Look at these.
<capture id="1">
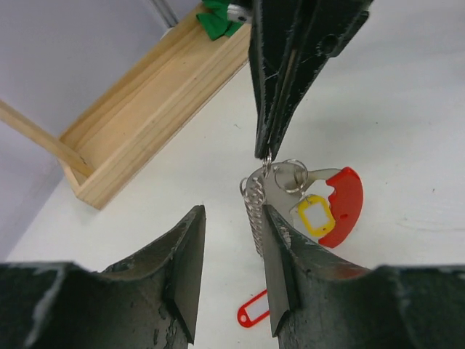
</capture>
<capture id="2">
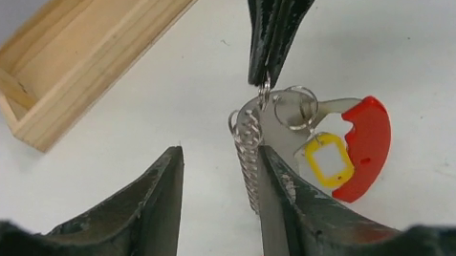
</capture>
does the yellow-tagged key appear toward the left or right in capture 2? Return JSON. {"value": "right"}
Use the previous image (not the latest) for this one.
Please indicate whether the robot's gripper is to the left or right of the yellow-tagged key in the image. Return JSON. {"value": "left"}
